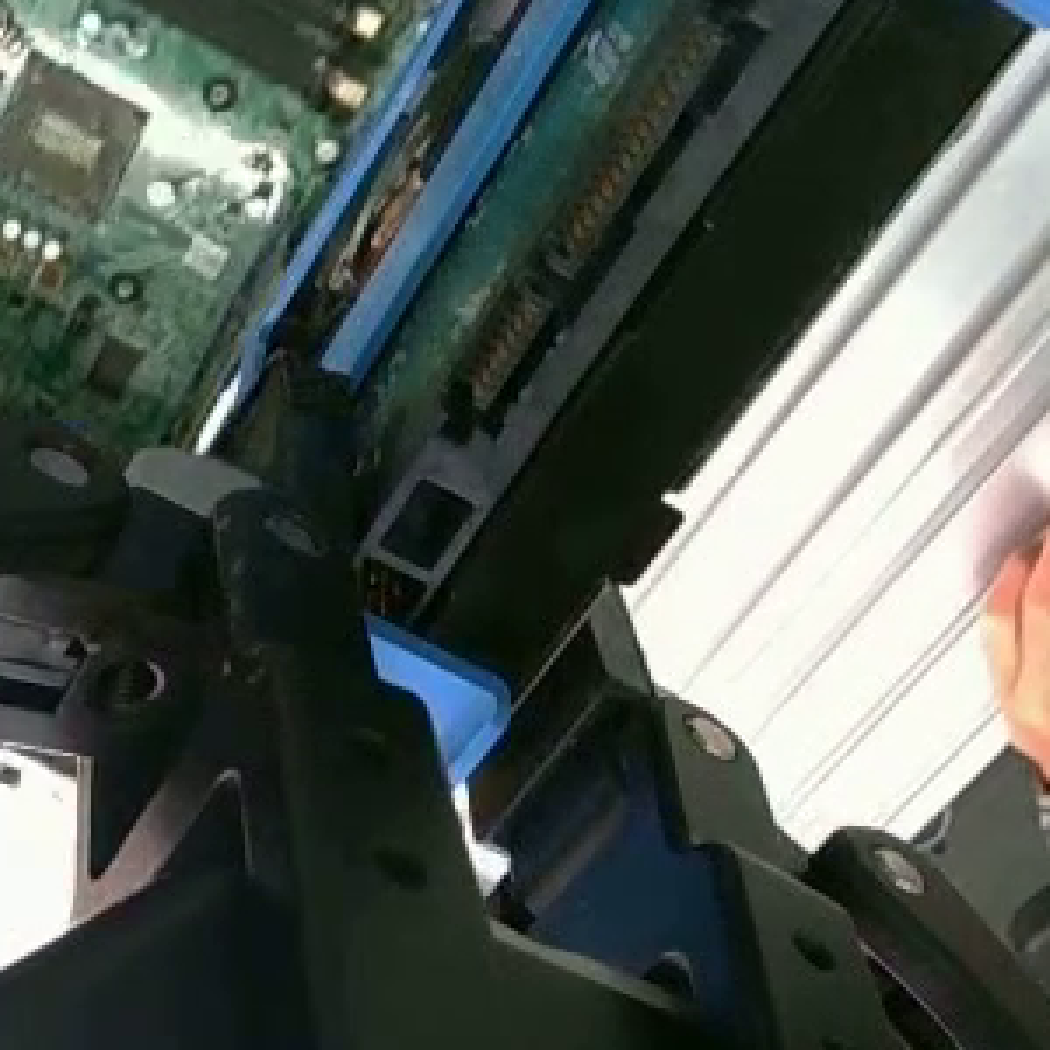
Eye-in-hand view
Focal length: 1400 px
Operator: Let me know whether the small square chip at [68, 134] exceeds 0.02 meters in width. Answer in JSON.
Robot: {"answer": true}
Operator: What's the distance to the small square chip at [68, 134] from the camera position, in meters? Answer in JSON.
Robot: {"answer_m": 0.451}
